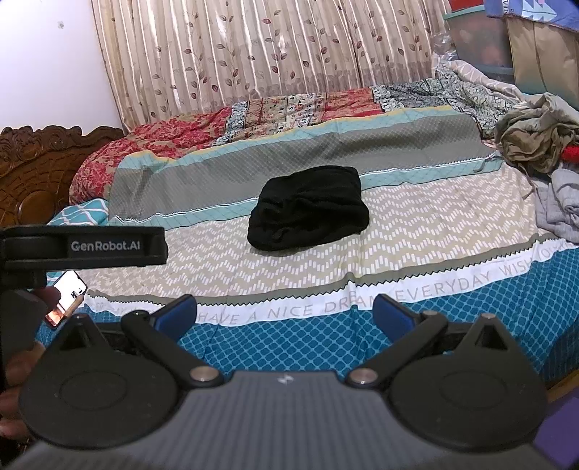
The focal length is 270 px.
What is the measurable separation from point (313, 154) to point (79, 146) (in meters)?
1.190

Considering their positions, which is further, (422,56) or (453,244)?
(422,56)

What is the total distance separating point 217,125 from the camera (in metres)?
1.154

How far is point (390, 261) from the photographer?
1.193 ft

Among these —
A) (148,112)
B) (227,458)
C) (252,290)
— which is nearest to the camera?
(227,458)

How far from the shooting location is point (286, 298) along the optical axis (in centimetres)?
37.8

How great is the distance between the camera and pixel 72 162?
99.4cm

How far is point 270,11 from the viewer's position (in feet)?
3.592

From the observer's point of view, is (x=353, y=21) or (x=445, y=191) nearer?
(x=445, y=191)

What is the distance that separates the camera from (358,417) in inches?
1.56

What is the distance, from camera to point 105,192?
88.8 cm

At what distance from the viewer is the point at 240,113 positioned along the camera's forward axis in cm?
116.9

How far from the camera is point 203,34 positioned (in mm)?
1172

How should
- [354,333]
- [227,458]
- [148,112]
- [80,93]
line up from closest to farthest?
[227,458], [354,333], [80,93], [148,112]

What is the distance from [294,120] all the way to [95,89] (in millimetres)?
1279

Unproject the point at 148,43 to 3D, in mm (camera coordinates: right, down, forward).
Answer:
(-825, -1152, 1186)

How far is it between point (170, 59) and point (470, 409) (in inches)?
69.81

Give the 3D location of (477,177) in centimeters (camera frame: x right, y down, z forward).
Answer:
(43.9, -12.5, 49.1)

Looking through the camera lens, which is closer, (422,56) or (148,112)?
(422,56)

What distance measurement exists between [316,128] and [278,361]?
72.8cm

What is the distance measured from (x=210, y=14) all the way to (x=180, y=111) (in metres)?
0.630

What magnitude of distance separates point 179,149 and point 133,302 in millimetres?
842

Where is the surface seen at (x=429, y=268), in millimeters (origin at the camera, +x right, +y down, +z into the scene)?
(198, 49, 331)
